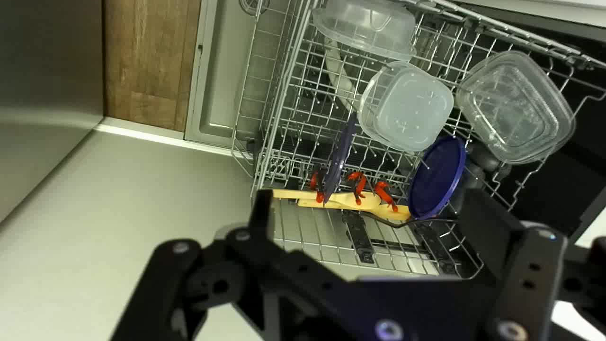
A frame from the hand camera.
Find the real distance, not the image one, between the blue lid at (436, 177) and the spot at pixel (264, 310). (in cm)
66.6 cm.
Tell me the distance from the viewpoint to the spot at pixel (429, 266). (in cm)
79.9 cm.
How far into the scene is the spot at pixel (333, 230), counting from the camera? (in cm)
83.9 cm.
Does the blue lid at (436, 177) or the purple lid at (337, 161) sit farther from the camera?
The blue lid.
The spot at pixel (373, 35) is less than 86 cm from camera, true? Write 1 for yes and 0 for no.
1
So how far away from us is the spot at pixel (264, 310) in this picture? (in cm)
9.9 cm.
